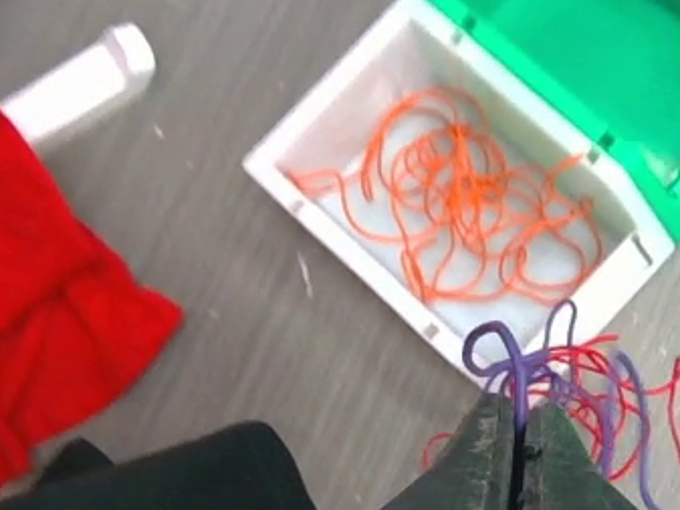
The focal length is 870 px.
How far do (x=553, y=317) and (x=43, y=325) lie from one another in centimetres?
28.3

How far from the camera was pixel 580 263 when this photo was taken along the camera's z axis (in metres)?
0.463

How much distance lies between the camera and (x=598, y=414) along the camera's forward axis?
43.7cm

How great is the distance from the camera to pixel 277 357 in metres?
0.501

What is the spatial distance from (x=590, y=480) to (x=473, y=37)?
354 mm

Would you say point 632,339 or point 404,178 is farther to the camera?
point 404,178

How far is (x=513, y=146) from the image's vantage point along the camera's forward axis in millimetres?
467

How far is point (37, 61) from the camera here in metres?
0.573

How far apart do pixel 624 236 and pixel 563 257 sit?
39 millimetres

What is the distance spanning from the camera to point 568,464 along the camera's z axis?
0.104 metres

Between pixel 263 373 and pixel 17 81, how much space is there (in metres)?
0.234

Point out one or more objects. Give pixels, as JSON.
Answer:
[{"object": "blue-purple cable", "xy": [515, 357]}]

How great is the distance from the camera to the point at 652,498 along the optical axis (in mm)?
435

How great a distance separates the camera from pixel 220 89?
541mm

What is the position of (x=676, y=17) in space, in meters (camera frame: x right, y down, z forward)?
(0.191, -0.136, 0.476)

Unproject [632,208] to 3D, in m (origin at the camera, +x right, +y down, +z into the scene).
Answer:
(0.141, -0.023, 0.404)

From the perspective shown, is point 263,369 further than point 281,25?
No

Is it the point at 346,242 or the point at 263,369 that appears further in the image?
the point at 263,369
